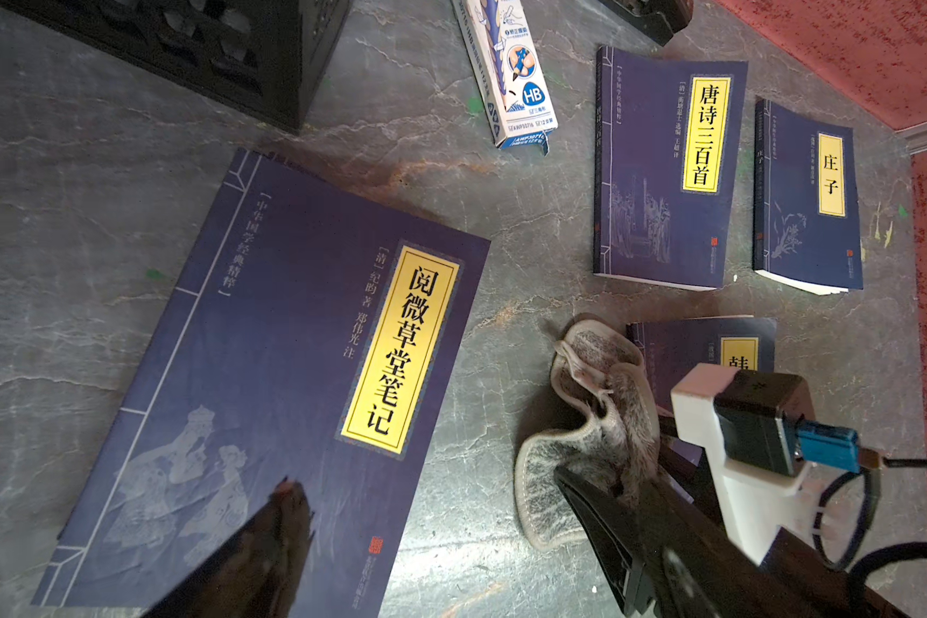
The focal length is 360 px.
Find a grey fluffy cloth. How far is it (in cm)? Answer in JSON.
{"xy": [598, 379], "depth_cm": 27.3}
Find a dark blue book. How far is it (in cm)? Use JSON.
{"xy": [807, 195], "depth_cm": 41.0}
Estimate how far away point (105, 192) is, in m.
0.174
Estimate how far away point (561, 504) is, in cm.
26.6
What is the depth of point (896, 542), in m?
0.472
